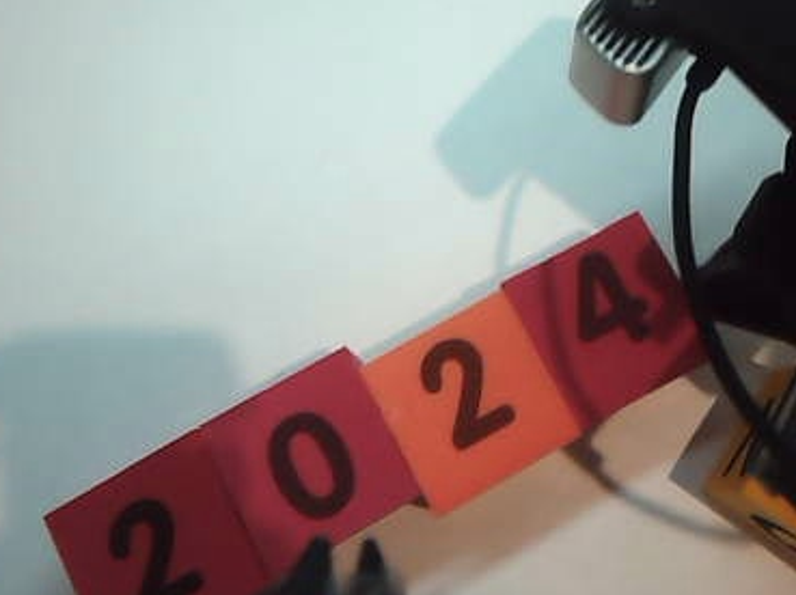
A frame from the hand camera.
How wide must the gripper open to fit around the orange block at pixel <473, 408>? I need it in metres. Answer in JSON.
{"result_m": 0.050}
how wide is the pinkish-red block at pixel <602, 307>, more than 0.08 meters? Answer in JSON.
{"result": false}
